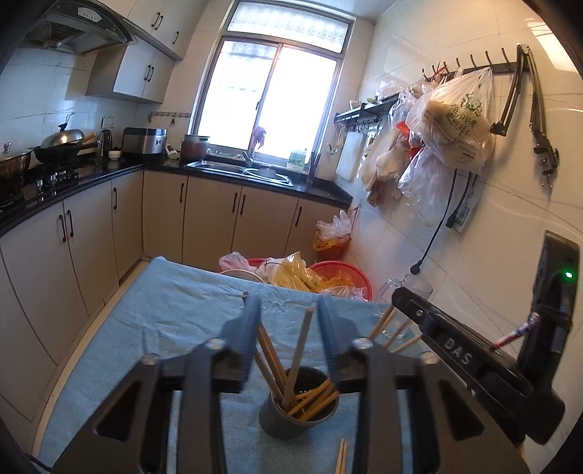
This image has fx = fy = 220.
proximity winner the blue cloth near (145, 328) vs the spot at pixel (347, 328) = spot at pixel (347, 328)
the spot at pixel (458, 222) camera range (millimetres) = 532
lens-to-spot at pixel (462, 334) distance (millimetres) = 80
camera depth of the spot at pixel (433, 238) (millimetres) = 629
